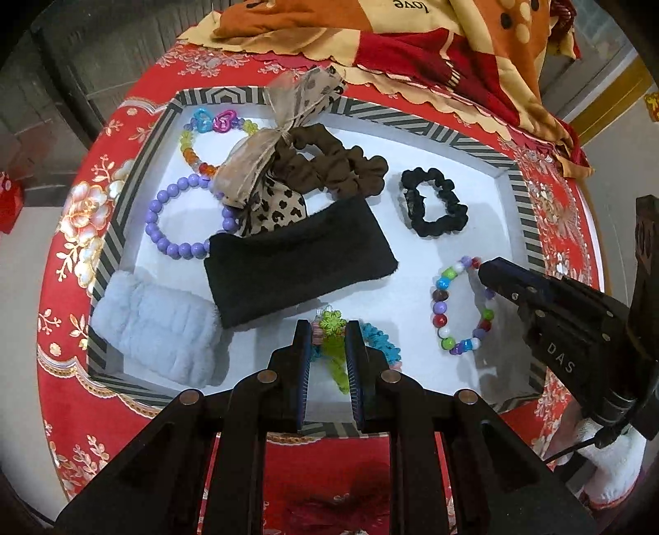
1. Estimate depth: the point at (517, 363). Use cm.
Roughly 16.8cm.
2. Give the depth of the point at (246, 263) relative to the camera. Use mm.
That's 135mm.
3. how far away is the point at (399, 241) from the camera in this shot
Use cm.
I'd estimate 18.1cm.
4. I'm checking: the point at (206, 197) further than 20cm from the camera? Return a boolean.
False
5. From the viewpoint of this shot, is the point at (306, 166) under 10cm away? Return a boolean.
False
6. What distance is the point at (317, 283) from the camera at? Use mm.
140mm.
